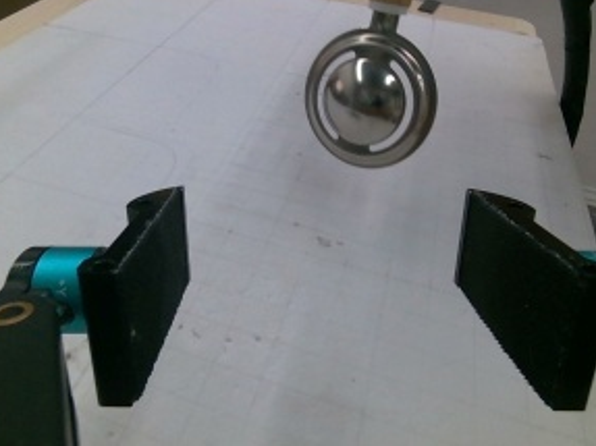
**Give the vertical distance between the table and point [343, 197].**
Its height is 0.000 m.

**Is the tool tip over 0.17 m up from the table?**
no

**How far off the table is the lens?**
It's 0.204 m up.

